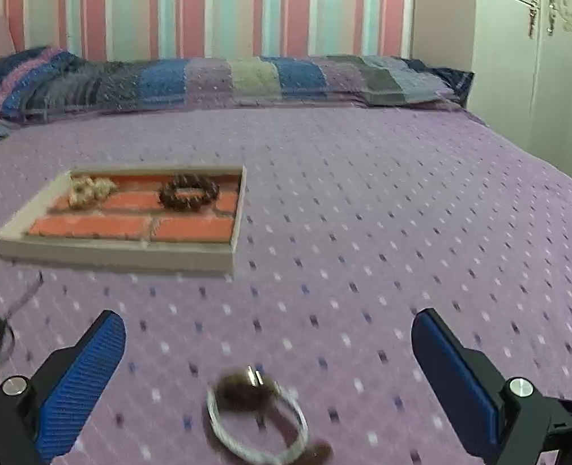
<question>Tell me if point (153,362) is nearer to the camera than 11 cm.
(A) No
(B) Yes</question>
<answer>(A)</answer>
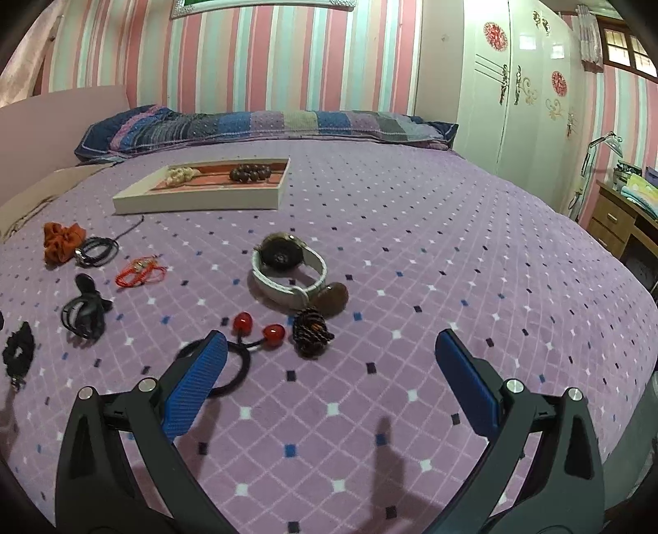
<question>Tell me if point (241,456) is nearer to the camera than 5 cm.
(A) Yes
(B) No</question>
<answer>(B)</answer>
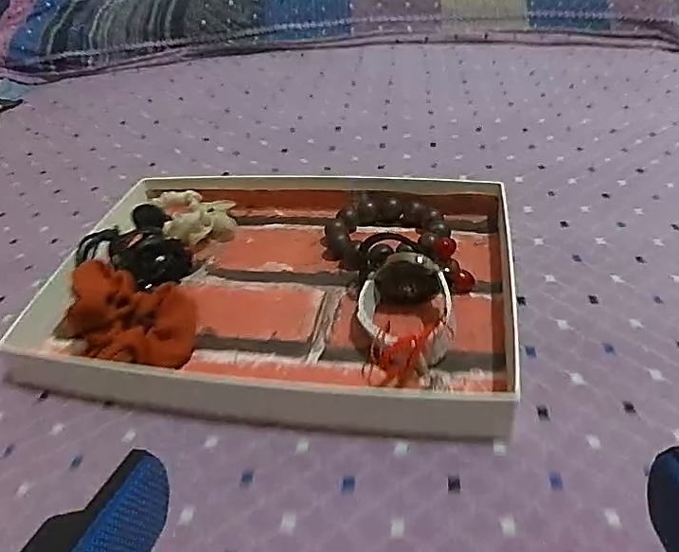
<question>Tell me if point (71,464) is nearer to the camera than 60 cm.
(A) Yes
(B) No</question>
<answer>(A)</answer>
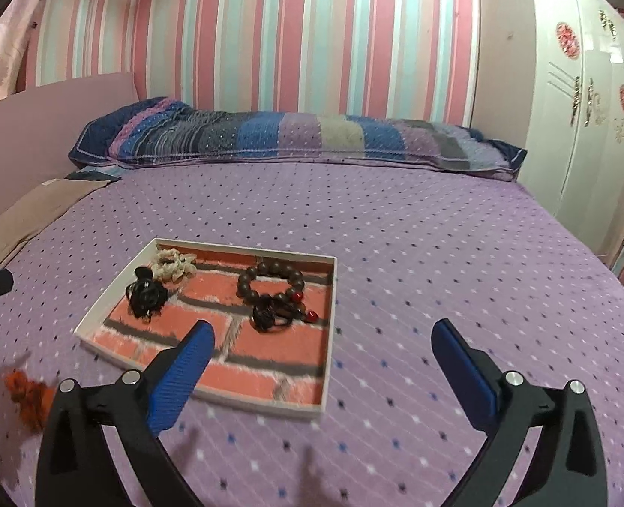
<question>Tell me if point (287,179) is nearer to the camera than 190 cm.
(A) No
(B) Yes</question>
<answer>(B)</answer>
